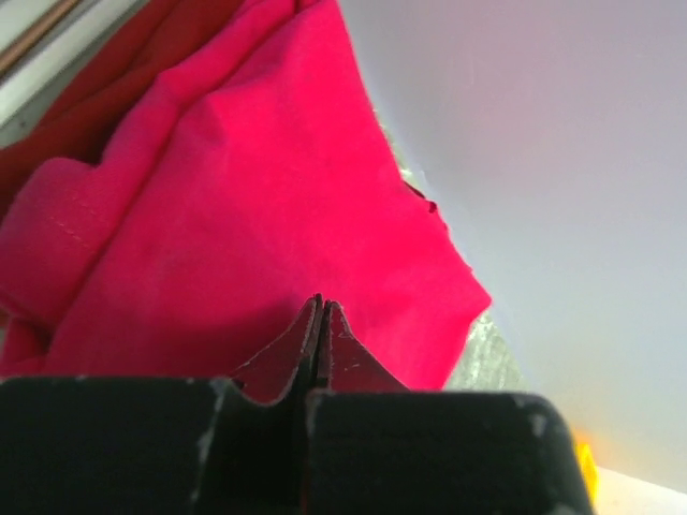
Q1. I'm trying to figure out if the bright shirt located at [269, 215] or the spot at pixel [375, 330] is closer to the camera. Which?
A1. Going with the bright shirt located at [269, 215].

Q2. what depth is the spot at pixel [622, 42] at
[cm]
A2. I'd estimate 21.4 cm.

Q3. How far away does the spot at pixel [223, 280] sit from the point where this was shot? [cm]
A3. Somewhere near 15.8 cm.

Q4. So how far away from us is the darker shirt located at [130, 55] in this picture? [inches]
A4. 6.4 in or so.

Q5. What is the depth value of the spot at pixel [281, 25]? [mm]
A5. Close to 184 mm.

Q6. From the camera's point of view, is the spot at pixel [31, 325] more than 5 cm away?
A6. yes

